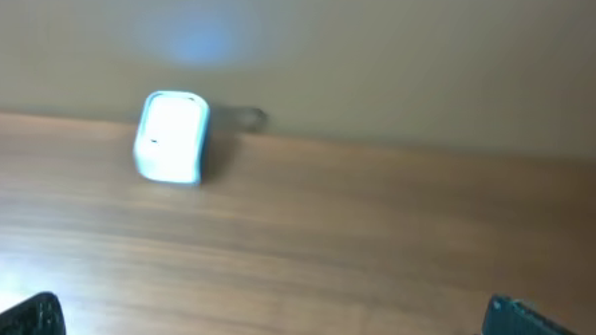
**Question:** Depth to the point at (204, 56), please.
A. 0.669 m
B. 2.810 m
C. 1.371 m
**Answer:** A

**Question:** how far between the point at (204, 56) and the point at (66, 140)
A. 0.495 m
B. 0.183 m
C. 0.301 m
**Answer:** C

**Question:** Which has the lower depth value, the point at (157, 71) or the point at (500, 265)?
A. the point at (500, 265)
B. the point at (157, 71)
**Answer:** A

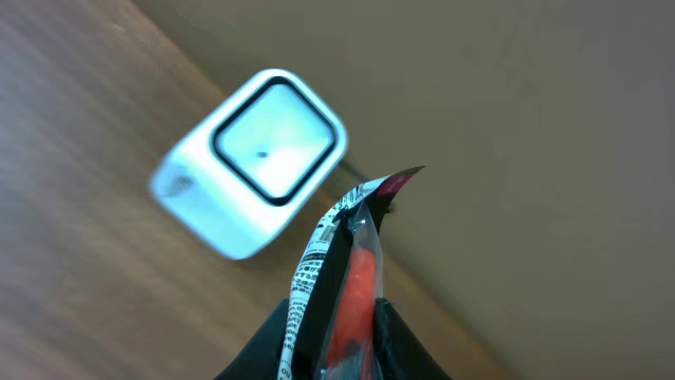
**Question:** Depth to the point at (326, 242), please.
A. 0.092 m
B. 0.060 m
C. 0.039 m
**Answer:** A

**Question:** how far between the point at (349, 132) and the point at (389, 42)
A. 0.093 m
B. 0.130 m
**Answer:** A

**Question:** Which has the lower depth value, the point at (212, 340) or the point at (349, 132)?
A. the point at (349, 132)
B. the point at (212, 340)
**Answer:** B

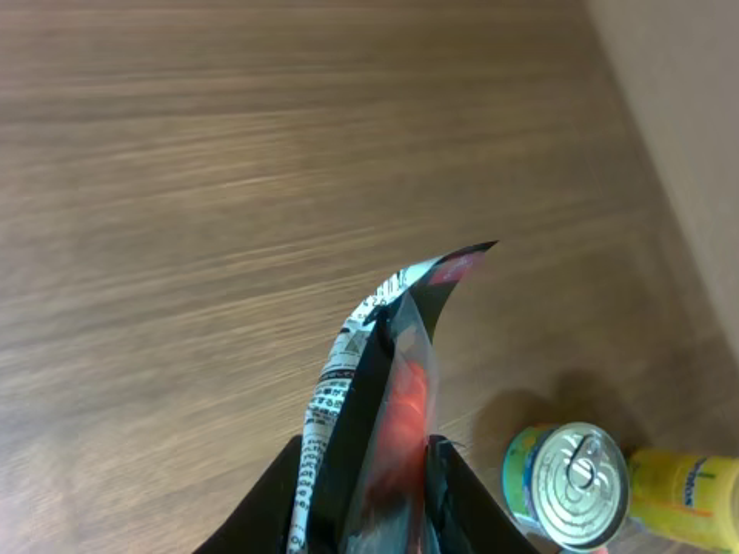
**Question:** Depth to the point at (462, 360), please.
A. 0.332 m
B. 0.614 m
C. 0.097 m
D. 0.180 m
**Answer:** A

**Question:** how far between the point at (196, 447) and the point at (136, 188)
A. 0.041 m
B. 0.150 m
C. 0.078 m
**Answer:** B

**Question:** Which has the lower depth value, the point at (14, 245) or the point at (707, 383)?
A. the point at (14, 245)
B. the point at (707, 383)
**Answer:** A

